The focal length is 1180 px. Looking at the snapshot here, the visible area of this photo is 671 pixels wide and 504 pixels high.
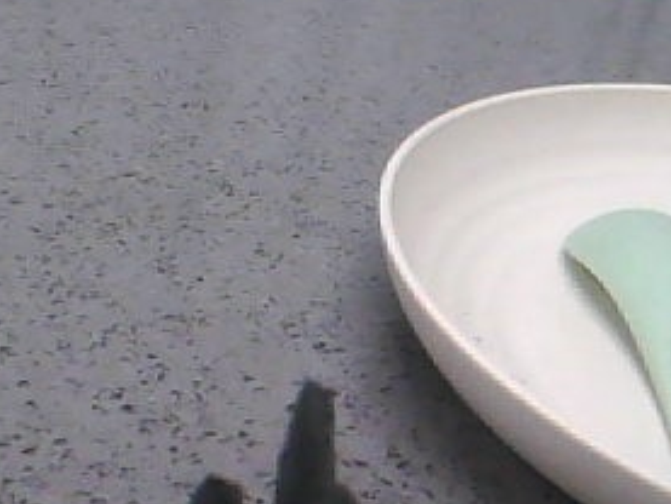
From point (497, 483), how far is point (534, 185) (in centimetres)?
12.9

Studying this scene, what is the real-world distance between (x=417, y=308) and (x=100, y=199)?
118 mm

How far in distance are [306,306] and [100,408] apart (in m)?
0.07

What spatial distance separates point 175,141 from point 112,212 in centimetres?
5.3

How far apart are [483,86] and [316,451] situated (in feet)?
1.13

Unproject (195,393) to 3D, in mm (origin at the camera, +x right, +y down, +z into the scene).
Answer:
(-29, 30, 247)

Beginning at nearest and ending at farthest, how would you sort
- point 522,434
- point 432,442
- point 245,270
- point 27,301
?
point 522,434 → point 432,442 → point 27,301 → point 245,270

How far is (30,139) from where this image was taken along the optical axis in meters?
0.35

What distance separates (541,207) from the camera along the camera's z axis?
1.119ft

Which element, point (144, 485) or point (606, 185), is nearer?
point (144, 485)

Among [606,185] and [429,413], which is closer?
[429,413]

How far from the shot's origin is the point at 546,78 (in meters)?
0.47

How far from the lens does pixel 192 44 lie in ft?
1.46

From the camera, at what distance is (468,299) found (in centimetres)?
29.4

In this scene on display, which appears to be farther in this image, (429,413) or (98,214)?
(98,214)

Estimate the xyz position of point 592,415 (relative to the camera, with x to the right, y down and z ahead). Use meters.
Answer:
(0.056, 0.036, 0.262)

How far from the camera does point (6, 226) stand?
30.0cm

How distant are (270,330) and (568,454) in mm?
88

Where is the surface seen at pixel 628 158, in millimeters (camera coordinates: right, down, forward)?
(88, -28, 363)

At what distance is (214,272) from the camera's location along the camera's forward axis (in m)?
0.30

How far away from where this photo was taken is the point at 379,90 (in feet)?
1.42

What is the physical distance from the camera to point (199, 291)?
28.5 cm

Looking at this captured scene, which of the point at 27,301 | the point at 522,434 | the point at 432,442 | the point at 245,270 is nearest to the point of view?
the point at 522,434
